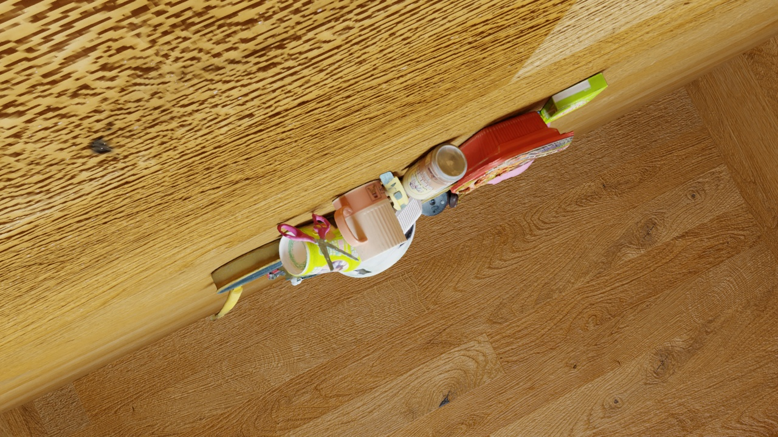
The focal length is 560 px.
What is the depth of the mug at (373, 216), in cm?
85.5
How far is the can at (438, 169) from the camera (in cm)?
85.2
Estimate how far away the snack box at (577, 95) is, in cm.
94.1
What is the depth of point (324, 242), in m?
0.935
